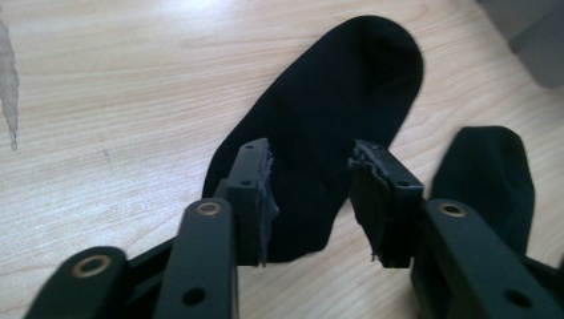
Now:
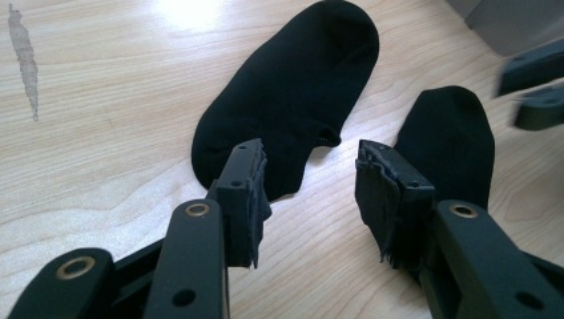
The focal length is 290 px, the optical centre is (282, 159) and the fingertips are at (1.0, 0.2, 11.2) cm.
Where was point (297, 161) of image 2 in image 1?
[325, 218]
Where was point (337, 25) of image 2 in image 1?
[375, 46]
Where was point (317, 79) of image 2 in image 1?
[349, 110]
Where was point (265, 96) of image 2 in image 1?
[291, 132]
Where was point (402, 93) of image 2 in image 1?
[439, 129]
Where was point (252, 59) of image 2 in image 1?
[278, 82]
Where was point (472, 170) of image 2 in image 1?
[513, 229]
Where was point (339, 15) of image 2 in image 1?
[381, 36]
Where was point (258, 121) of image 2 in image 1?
[282, 163]
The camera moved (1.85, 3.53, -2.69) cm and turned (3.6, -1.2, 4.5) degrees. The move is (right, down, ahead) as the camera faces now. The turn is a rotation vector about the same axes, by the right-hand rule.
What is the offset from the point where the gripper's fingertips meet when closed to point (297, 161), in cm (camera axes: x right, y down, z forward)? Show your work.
Match in image 1: (325, 218)
Lens distortion: small
Corrected for the turn = (325, 218) rotated by (-3.6, 1.2, -4.5) degrees = (337, 234)
Parallax in y = 234 - 161 = 73 px
Pixels from centre = 234 - 159 = 75 px
Depth = (focal length * move down - pixels from centre * move ahead) / parallax = (290 * 3.53 - 75 * (-2.69)) / 73 = (1023.7 - (-201.75)) / 73 = 1225.45 / 73 = 16.8 cm
Right of the camera = (x - centre x) * depth / focal length = (297 - 282) * 16.8 / 290 = 0.9 cm
Down from the camera = (y - centre y) * depth / focal length = (161 - 159) * 16.8 / 290 = 0.1 cm
From the fingertips = (right, down, depth) - fingertips = (0.9, 0.1, 16.8) - (1.0, 0.2, 11.2) = (-0.1, -0.1, 5.6) cm
Between the fingers? no
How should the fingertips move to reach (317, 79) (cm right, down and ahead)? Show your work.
Match in image 1: (349, 110)
Lens distortion: small
Corrected for the turn = (349, 110) rotated by (-3.6, 1.2, -4.5) degrees = (351, 123)
Parallax in y = 123 - 79 = 44 px
Pixels from centre = 123 - 159 = -36 px
Depth = (focal length * move down - pixels from centre * move ahead) / parallax = (290 * 3.53 - (-36) * (-2.69)) / 44 = (1023.7 - 96.84) / 44 = 926.86 / 44 = 21.1 cm
Right of the camera = (x - centre x) * depth / focal length = (317 - 282) * 21.1 / 290 = 2.5 cm
Down from the camera = (y - centre y) * depth / focal length = (79 - 159) * 21.1 / 290 = -5.8 cm
From the fingertips = (right, down, depth) - fingertips = (2.5, -5.8, 21.1) - (1.0, 0.2, 11.2) = (1.5, -6.0, 9.9) cm
Between the fingers? no
